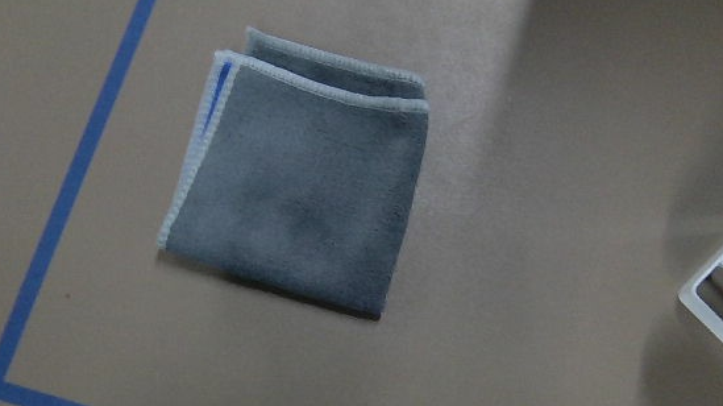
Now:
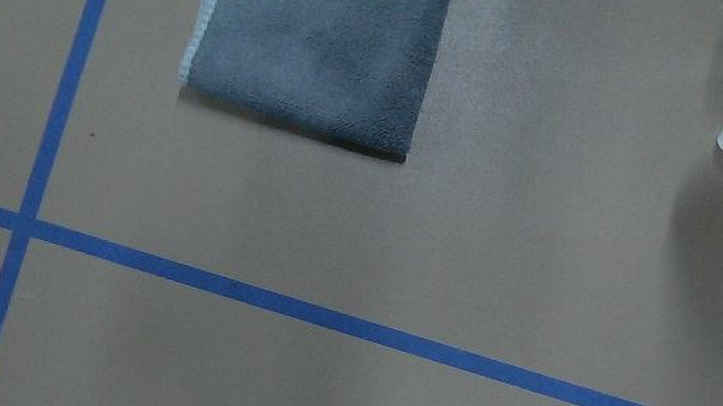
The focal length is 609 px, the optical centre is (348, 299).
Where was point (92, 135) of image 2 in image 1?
[68, 295]
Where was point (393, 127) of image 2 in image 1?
[368, 289]
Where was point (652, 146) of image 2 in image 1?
[617, 303]
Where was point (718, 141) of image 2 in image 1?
[679, 297]
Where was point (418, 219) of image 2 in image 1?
[394, 376]
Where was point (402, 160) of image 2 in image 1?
[377, 318]
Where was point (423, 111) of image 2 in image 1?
[396, 270]
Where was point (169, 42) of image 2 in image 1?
[148, 206]
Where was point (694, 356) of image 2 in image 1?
out of view
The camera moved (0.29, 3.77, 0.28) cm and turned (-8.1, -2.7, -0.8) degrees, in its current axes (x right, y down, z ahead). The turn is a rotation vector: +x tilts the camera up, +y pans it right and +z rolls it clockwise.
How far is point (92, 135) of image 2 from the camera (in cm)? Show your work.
In image 1: (68, 295)
Lens distortion: small
Without the rotation = (68, 295) rotated by (8.1, 2.7, 0.8) degrees = (100, 205)
Shift in y = 205 - 135 = 70 px
Pixels from centre = 205 - 299 = -94 px
Depth = (focal length * move down - pixels from centre * move ahead) / shift = (609 * 3.77 - (-94) * 0.28) / 70 = (2295.93 - (-26.32)) / 70 = 2322.25 / 70 = 33.2 cm
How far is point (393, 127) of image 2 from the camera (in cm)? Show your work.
In image 1: (368, 289)
Lens distortion: small
Without the rotation = (368, 289) rotated by (8.1, 2.7, 0.8) degrees = (398, 202)
Shift in y = 202 - 127 = 75 px
Pixels from centre = 202 - 299 = -97 px
Depth = (focal length * move down - pixels from centre * move ahead) / shift = (609 * 3.77 - (-97) * 0.28) / 75 = (2295.93 - (-27.16)) / 75 = 2323.09 / 75 = 31.0 cm
